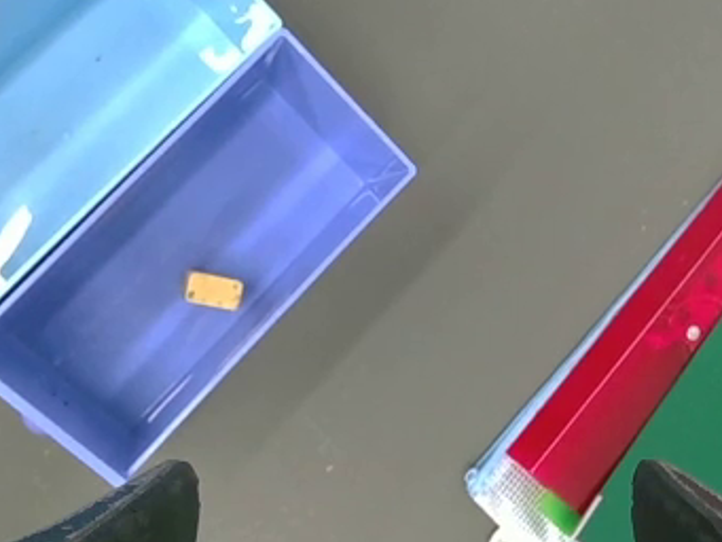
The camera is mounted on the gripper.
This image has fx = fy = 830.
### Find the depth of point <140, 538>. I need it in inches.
It's 5 inches away.

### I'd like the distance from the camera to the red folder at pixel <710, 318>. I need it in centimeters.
Around 42 centimeters.

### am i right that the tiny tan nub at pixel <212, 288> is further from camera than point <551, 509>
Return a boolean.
false

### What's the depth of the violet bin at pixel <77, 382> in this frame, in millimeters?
369 millimeters, roughly.

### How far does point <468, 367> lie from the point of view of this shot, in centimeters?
Maybe 41 centimeters.

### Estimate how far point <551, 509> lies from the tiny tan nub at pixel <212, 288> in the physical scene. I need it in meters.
Around 0.20 meters.

